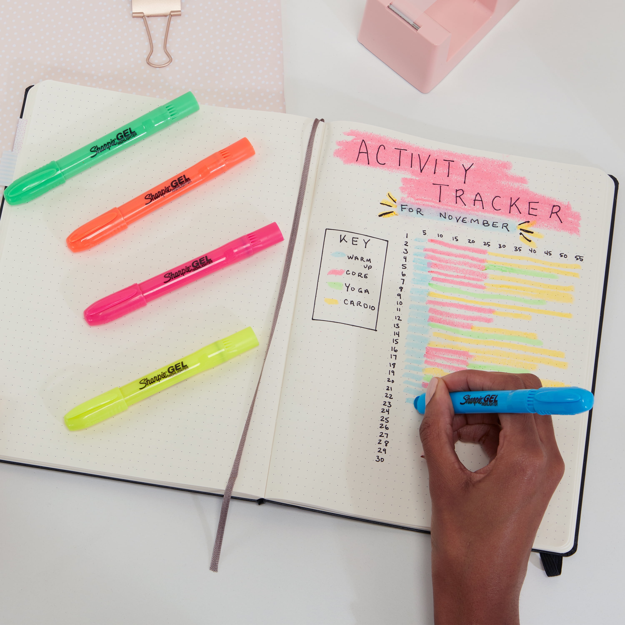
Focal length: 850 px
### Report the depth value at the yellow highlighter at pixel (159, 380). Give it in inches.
20.5

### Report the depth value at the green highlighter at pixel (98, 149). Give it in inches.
21.7

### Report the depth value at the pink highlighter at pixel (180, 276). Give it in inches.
21.0

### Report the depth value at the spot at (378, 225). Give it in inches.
21.7

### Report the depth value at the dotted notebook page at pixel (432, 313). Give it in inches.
21.4

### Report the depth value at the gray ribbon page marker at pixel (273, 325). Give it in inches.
21.0

